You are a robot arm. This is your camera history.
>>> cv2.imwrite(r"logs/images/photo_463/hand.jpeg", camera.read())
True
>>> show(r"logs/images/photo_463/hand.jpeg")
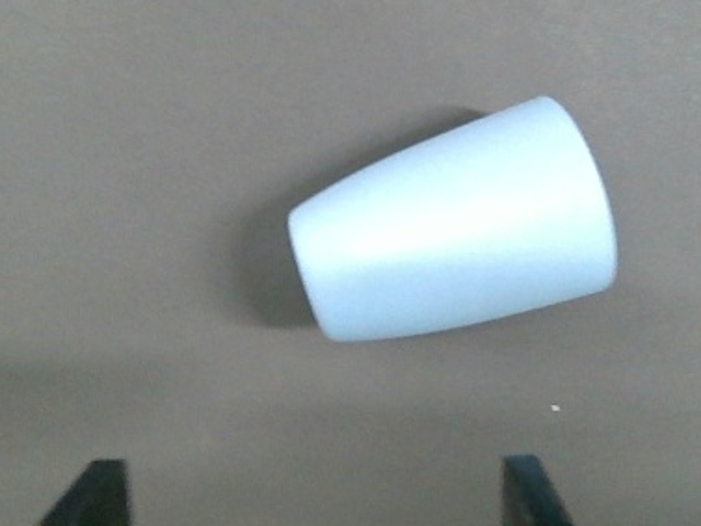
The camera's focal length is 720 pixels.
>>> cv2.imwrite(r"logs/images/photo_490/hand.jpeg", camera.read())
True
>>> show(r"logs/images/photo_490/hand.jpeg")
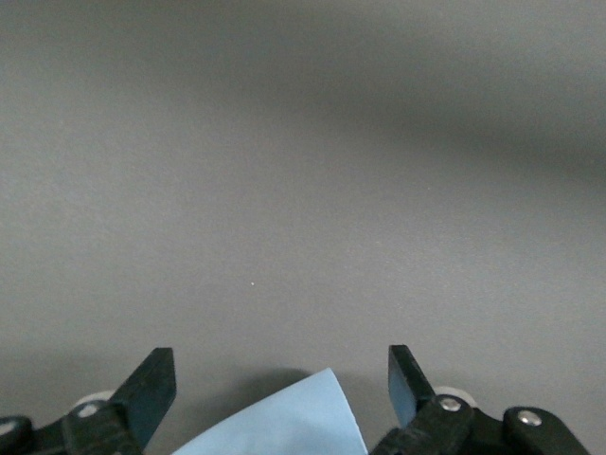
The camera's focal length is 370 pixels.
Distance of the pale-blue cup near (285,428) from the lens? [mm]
175 millimeters

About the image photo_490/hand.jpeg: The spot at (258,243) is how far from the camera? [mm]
242 millimeters

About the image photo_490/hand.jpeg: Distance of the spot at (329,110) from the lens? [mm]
267 millimeters

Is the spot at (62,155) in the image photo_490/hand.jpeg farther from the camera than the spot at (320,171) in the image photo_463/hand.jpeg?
No

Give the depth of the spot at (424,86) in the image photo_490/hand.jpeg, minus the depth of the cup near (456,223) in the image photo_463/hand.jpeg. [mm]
44 millimeters

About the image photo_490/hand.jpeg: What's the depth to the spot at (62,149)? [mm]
234 millimeters

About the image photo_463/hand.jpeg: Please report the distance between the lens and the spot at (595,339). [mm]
337 millimeters

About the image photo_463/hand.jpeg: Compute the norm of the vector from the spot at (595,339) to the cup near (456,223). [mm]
135 millimeters

